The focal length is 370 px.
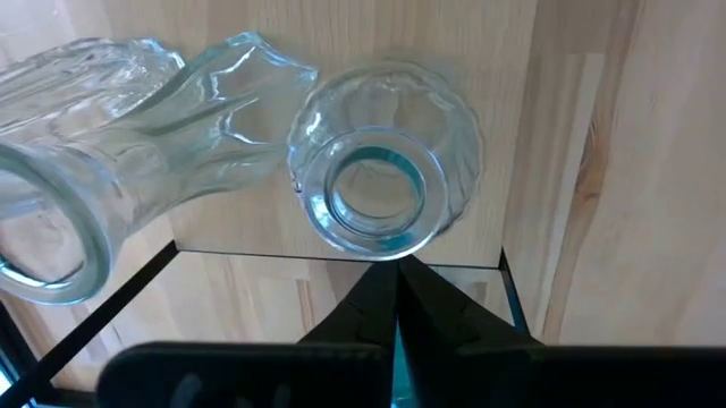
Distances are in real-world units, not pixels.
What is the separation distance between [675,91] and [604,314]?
6.10 inches

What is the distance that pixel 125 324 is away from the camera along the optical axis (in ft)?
1.128

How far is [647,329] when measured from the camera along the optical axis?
26.2 cm

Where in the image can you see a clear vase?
[383, 159]

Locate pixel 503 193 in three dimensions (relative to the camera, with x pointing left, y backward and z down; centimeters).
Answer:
(-6.9, -18.5, -0.7)

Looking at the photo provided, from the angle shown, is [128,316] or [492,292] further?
[128,316]

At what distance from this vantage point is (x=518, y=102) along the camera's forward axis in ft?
0.541

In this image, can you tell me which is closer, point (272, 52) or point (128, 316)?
point (272, 52)

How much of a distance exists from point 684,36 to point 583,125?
0.058m

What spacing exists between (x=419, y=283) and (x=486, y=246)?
12.8 cm

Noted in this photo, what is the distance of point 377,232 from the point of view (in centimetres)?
11.4

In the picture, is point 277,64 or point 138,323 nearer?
point 277,64

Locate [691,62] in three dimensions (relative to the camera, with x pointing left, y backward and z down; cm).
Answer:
(-16.7, -18.7, -7.4)

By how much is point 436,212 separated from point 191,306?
0.927ft

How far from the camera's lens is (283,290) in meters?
0.296

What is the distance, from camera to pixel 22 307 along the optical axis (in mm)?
354

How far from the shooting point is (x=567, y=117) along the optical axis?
0.679 feet

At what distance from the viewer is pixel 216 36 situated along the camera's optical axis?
0.562 ft
